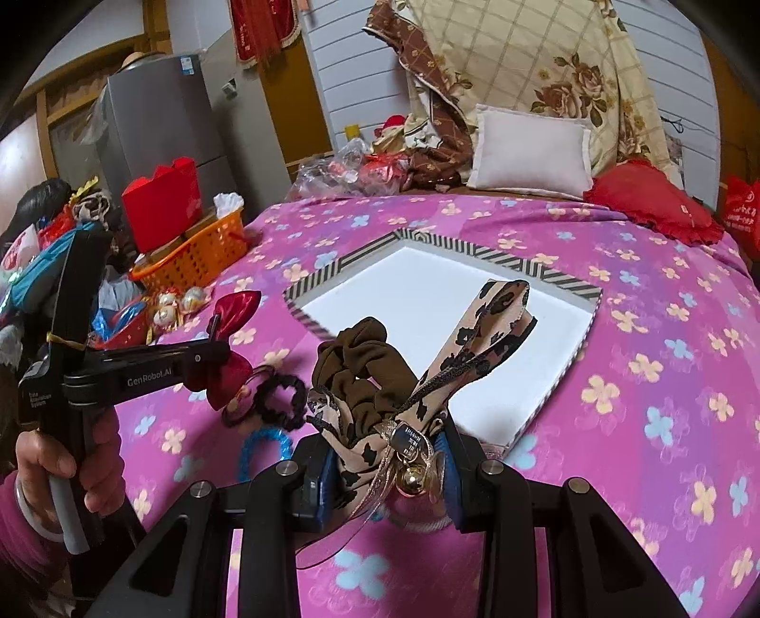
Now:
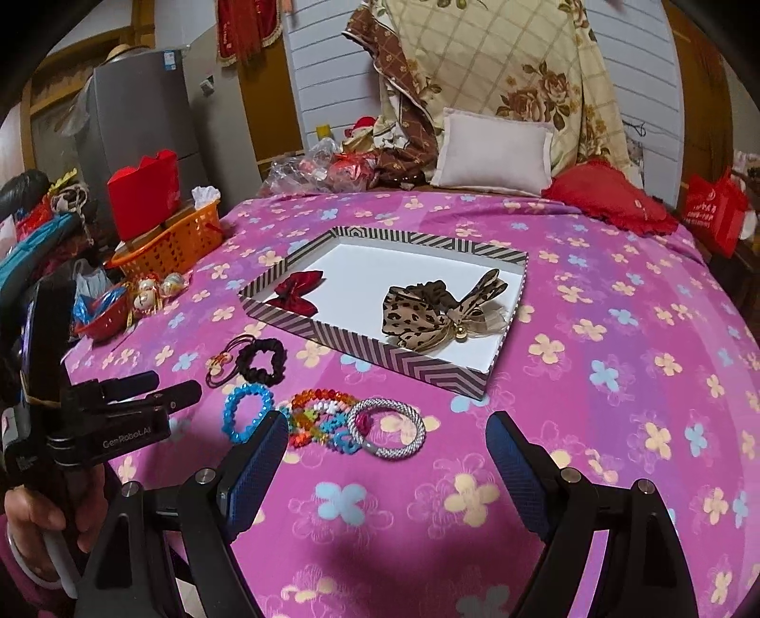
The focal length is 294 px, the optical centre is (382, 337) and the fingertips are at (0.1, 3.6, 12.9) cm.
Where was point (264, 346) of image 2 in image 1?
[285, 382]
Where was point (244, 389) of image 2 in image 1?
[262, 433]
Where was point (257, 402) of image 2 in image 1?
[275, 450]
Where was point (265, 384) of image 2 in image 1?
[284, 429]
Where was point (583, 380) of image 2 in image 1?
[636, 432]
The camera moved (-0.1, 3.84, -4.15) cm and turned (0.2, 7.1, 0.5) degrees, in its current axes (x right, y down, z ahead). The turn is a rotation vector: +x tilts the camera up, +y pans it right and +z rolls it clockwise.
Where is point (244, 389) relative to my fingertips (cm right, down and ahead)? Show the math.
In image 1: (262, 433)
Lens distortion: too large to triangulate
Depth ≈ 27.2 cm
Right of the camera ≈ -13.9 cm
Down from the camera ≈ 5.3 cm
From the fingertips = (right, down, depth) − fingertips = (-13.9, 5.3, 27.2) − (0.1, 3.6, 12.9) = (-14.0, 1.7, 14.3) cm
Would the fingertips close on that exact spot? no
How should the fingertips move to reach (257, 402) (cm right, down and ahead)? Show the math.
In image 1: (275, 450)
Lens distortion: too large to triangulate
Depth ≈ 26.6 cm
Right of the camera ≈ -12.3 cm
Down from the camera ≈ 6.4 cm
From the fingertips = (right, down, depth) − fingertips = (-12.3, 6.4, 26.6) − (0.1, 3.6, 12.9) = (-12.4, 2.8, 13.7) cm
Would the fingertips close on that exact spot? no
